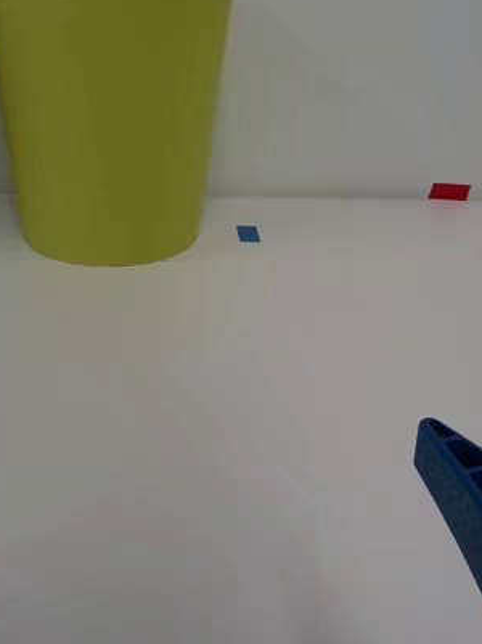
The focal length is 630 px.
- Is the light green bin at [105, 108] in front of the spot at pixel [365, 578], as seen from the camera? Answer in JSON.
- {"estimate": false}
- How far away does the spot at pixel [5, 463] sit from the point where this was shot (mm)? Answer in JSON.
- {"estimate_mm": 303}
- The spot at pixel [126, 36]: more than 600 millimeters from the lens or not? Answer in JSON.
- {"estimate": false}
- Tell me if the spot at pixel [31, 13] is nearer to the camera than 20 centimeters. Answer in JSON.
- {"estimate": false}
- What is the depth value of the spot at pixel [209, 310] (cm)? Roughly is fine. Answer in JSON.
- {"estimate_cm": 45}
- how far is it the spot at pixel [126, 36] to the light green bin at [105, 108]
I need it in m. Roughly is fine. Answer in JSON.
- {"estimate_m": 0.05}
